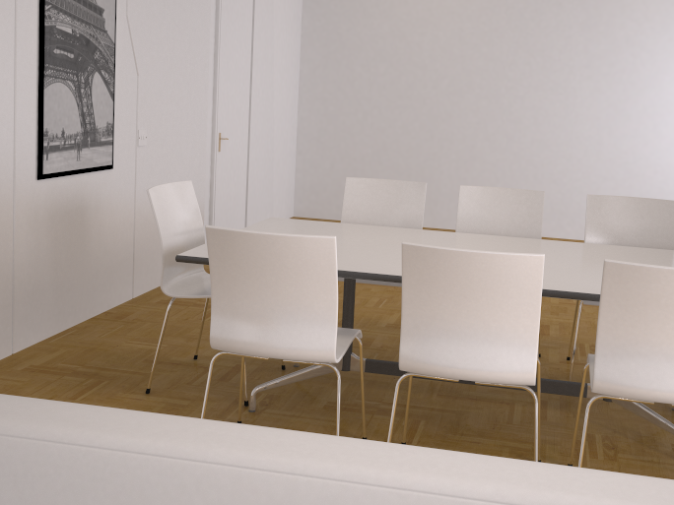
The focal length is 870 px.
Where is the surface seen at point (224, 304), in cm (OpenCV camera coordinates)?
(-41, 19, 320)

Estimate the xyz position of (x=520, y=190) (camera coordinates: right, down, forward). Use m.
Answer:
(1.03, -0.35, 4.83)

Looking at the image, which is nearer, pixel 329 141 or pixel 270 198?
pixel 270 198

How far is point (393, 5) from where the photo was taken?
910cm

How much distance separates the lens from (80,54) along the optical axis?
4842 millimetres

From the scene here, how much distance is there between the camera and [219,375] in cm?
438

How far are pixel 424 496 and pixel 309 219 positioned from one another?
8.39 meters

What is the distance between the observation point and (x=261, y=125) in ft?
27.7

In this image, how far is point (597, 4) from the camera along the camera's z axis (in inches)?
339

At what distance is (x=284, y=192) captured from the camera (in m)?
9.36

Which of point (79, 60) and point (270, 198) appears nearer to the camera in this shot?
point (79, 60)

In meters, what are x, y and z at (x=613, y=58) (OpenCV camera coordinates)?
(2.81, -1.97, 8.65)

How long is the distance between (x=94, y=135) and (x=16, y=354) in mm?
1314

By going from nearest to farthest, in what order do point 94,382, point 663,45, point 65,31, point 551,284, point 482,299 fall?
1. point 482,299
2. point 551,284
3. point 94,382
4. point 65,31
5. point 663,45

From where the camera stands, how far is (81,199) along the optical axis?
5.06 m

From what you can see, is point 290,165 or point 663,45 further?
point 290,165

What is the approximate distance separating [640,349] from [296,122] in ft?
23.2

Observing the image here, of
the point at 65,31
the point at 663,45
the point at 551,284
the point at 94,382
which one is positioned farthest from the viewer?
the point at 663,45

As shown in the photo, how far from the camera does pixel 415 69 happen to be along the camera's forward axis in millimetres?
9164

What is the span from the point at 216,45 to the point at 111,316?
274 cm

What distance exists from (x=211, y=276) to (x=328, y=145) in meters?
6.49

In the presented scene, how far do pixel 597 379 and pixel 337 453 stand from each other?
1759 mm

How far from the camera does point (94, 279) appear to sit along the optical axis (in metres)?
5.31
